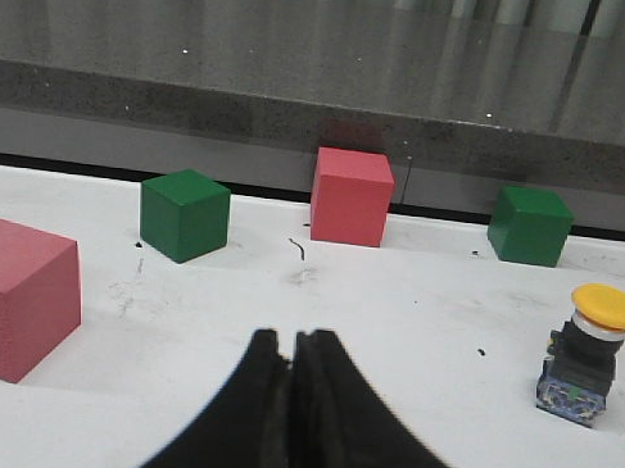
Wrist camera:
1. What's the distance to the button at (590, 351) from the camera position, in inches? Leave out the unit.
14.0
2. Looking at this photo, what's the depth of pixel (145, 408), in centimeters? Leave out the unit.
33.3
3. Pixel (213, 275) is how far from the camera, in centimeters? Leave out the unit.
45.6
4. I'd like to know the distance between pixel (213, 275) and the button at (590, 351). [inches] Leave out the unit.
9.8
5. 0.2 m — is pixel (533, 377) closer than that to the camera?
no
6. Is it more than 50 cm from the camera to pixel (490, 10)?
yes
